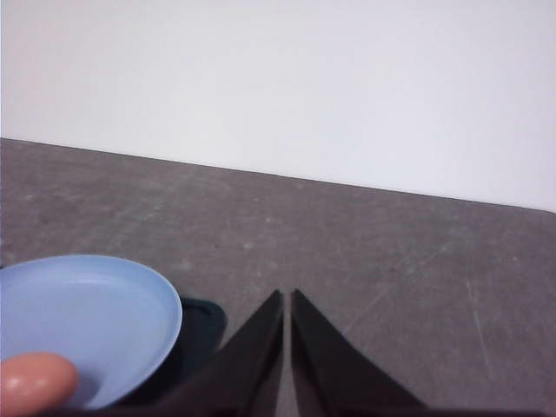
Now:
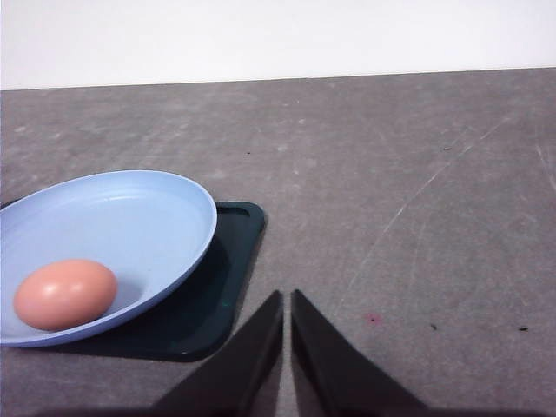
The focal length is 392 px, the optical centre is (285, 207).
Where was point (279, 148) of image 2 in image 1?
[245, 246]
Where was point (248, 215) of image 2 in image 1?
[209, 316]
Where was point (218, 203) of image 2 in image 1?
[183, 300]
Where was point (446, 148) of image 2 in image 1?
[391, 269]
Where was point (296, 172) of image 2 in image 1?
[259, 274]
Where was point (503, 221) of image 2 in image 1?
[432, 352]
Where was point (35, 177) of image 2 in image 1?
[1, 241]
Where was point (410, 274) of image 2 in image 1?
hidden
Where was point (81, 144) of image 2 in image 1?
[53, 211]
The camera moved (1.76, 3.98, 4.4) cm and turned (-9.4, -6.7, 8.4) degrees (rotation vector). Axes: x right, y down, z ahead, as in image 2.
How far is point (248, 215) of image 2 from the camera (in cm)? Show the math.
In image 1: (209, 316)
Lens distortion: small
Without the rotation = (209, 316) rotated by (9.4, 6.7, -8.4) degrees = (269, 254)
Parallax in y = 254 - 215 = 39 px
Pixels from centre = 254 - 207 = 47 px
Depth = (focal length * move down - pixels from centre * move ahead) / parallax = (392 * 3.98 - 47 * 4.4) / 39 = (1560.16 - 206.8) / 39 = 1353.36 / 39 = 34.7 cm
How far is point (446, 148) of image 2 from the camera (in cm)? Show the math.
In image 1: (391, 269)
Lens distortion: small
Without the rotation = (391, 269) rotated by (9.4, 6.7, -8.4) degrees = (444, 185)
Parallax in y = 185 - 148 = 37 px
Pixels from centre = 185 - 207 = -22 px
Depth = (focal length * move down - pixels from centre * move ahead) / parallax = (392 * 3.98 - (-22) * 4.4) / 37 = (1560.16 - (-96.8)) / 37 = 1656.96 / 37 = 44.8 cm
